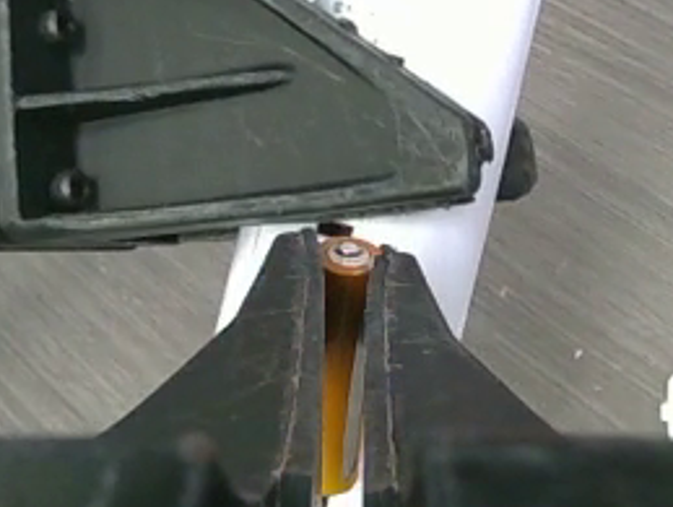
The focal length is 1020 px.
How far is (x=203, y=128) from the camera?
17.5 cm

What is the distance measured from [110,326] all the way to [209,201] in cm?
25.0

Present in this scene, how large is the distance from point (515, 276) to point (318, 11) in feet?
0.718

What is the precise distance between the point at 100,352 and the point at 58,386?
21mm

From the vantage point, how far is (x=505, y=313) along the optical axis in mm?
366

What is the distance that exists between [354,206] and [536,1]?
4.9 centimetres

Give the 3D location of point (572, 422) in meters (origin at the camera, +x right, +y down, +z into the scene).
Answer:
(0.080, 0.056, 0.348)

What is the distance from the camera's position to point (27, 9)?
0.176 m

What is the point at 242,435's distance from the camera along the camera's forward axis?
83mm

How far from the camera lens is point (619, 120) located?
377mm

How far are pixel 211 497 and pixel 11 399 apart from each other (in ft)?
1.269

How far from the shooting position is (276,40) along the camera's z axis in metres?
0.170

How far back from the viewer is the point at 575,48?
39.1 cm

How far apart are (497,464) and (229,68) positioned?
14.0 centimetres

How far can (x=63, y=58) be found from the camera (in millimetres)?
183

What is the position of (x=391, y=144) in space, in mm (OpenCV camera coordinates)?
(9, -18, 162)

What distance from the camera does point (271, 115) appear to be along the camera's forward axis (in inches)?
6.70

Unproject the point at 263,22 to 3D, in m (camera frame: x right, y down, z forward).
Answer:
(-0.012, -0.039, 0.171)
